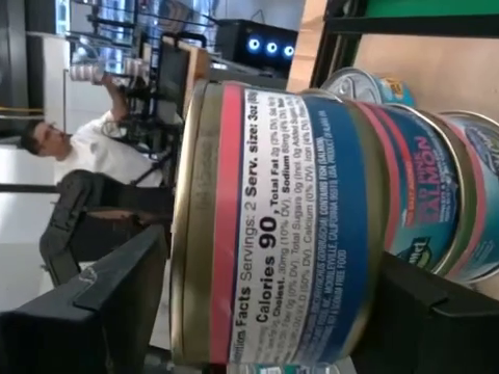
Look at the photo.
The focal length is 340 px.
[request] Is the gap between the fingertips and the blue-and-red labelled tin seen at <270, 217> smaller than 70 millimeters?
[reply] Yes.
